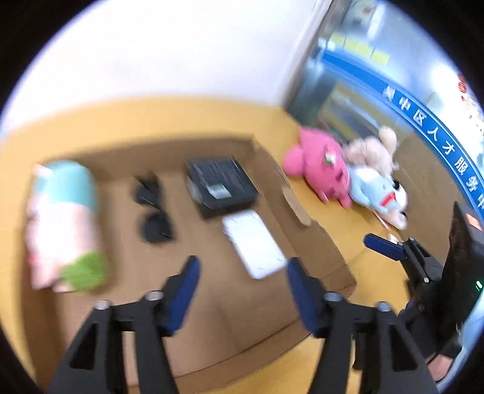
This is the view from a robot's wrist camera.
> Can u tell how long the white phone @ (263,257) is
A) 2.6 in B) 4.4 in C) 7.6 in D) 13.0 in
B) 4.4 in
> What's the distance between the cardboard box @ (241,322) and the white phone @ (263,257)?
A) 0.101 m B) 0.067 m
A) 0.101 m
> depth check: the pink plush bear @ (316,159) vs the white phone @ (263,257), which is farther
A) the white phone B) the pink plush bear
B) the pink plush bear
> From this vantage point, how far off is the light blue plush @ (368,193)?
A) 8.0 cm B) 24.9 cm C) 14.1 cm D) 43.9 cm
D) 43.9 cm
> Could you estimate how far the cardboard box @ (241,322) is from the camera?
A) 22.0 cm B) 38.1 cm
A) 22.0 cm
